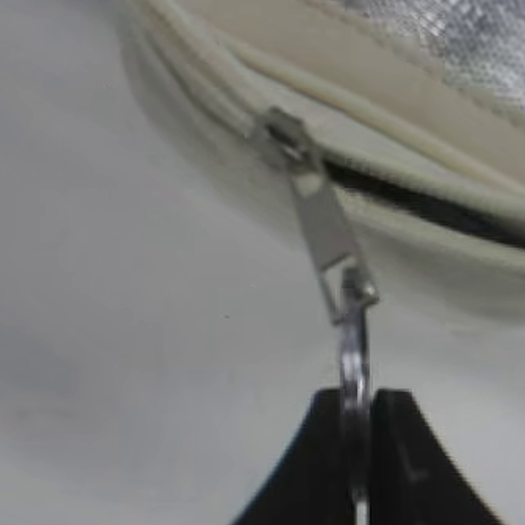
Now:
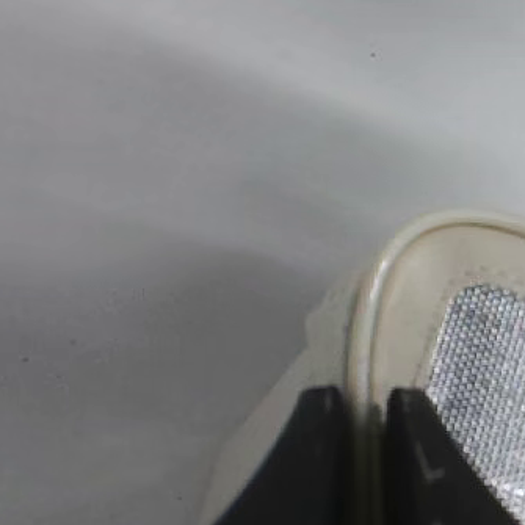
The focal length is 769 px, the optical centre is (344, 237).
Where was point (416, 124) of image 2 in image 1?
out of view
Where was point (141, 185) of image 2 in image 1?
out of view
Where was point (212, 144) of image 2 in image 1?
out of view
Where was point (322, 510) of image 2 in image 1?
on the gripper
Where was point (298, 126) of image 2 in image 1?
out of view
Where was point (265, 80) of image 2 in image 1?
out of view
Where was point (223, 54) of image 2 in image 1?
out of view
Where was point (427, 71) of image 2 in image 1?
out of view
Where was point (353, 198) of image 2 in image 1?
out of view
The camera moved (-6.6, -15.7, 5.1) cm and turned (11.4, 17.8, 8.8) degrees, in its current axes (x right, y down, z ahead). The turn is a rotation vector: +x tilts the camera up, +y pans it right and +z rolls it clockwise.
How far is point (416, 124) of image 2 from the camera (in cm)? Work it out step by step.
Match in image 1: out of view, so can't triangulate
Depth by eye ≈ 30.9 cm
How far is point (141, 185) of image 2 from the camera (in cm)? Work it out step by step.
Match in image 1: out of view, so can't triangulate
Depth by eye ≈ 26.8 cm
